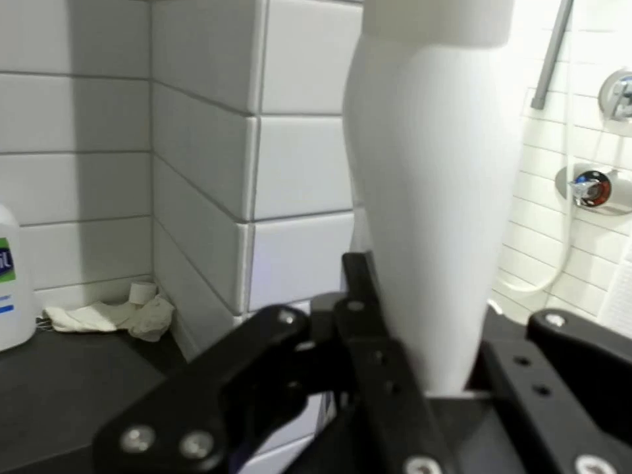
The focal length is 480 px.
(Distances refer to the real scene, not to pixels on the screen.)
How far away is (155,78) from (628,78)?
1089 millimetres

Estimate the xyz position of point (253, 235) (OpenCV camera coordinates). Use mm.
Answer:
(-44, -1, 339)

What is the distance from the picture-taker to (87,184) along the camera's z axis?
1.635 ft

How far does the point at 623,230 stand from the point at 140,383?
46.03 inches

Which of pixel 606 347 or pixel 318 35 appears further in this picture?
pixel 318 35

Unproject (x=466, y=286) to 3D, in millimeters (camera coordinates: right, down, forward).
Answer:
(35, 11, 112)

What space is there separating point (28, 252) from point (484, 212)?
50.8 cm

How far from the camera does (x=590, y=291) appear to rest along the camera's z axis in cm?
126.7

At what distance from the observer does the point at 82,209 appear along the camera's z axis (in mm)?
503

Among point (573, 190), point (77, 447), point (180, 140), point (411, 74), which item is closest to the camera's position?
point (411, 74)

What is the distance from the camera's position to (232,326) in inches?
14.59

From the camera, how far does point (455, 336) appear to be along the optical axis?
112mm

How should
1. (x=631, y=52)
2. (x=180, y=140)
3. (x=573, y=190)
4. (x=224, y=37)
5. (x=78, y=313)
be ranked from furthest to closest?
(x=573, y=190)
(x=631, y=52)
(x=78, y=313)
(x=180, y=140)
(x=224, y=37)

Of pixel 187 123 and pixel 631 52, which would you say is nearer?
pixel 187 123

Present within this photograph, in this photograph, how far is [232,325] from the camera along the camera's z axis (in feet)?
1.215

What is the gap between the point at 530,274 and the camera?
4.635 ft

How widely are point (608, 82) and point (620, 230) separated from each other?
0.349 m

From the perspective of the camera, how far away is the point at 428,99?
0.334 feet

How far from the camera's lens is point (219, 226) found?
0.369m

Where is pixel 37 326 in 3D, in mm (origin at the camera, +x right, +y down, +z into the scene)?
(-297, 95, 506)

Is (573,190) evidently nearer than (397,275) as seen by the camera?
No

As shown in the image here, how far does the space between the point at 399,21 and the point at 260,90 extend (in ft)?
0.696

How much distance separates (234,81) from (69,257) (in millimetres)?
312
